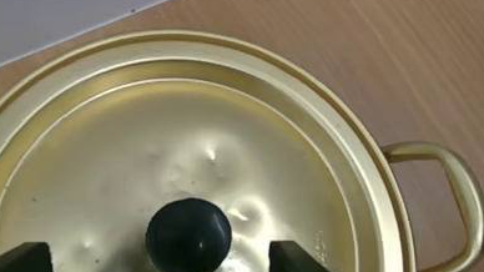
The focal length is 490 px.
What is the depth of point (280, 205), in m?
0.178
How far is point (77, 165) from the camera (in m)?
0.176
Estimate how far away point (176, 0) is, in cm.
28.5
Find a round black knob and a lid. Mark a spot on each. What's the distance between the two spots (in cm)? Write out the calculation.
Round black knob: pixel (187, 237), depth ~ 14.4 cm
Lid: pixel (137, 122), depth ~ 18.4 cm
Offset across the image ~ 4.1 cm
Depth offset = 18.4 - 14.4 = 4.0 cm
Total distance = sqrt(offset across the image**2 + depth offset**2) = sqrt(4.1**2 + 4.0**2) = 5.7 cm
